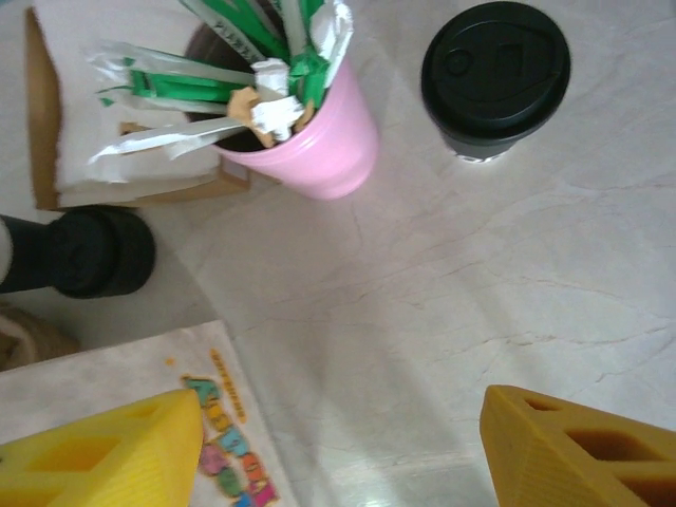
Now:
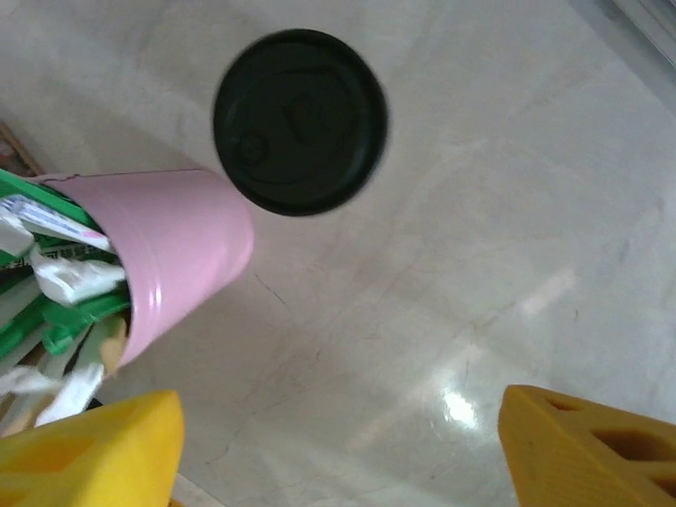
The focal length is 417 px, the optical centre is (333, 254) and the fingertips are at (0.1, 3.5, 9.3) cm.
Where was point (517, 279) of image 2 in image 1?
[565, 318]
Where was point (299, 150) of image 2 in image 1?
[490, 80]
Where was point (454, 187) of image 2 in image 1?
[552, 216]
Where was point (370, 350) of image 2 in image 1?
[407, 315]
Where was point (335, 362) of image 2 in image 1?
[371, 311]
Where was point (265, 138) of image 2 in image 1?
[472, 60]
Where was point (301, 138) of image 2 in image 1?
[497, 73]
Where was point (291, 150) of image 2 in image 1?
[485, 77]
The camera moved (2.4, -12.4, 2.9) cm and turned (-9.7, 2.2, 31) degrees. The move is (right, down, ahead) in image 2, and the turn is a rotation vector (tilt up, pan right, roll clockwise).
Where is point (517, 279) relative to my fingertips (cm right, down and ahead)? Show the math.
In image 1: (565, 318)
Lens distortion: small
Without the rotation = (565, 318) rotated by (9.7, -2.2, -31) degrees = (529, 127)
Shift in y = 127 - 279 = -152 px
Pixels from centre = 127 - 254 = -127 px
Depth = (focal length * move down - pixels from centre * move ahead) / shift = (417 * (-12.4) - (-127) * 2.9) / (-152) = (-5170.8 - (-368.3)) / (-152) = -4802.5 / (-152) = 31.6 cm
Right of the camera ≈ 14.1 cm
Down from the camera ≈ 1.9 cm
Offset = (right, down, depth) - fingertips = (14.1, 1.9, 31.6) - (0.1, 3.5, 9.3) = (14.0, -1.6, 22.3) cm
If I closed now, would that point be between the fingertips? no
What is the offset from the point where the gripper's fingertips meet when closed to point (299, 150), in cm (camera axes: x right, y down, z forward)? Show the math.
In image 1: (490, 80)
Lens distortion: small
Without the rotation = (490, 80) rotated by (9.7, -2.2, -31) degrees = (346, -65)
Shift in y = -65 - 150 = -215 px
Pixels from centre = -65 - 254 = -319 px
Depth = (focal length * move down - pixels from centre * move ahead) / shift = (417 * (-12.4) - (-319) * 2.9) / (-215) = (-5170.8 - (-925.1)) / (-215) = -4245.7 / (-215) = 19.7 cm
Right of the camera = (x - centre x) * depth / focal length = (299 - 333) * 19.7 / 417 = -1.6 cm
Down from the camera = (y - centre y) * depth / focal length = (150 - 254) * 19.7 / 417 = -4.9 cm
Offset = (right, down, depth) - fingertips = (-1.6, -4.9, 19.7) - (0.1, 3.5, 9.3) = (-1.7, -8.4, 10.4) cm
If I closed now, would that point be between the fingertips? no
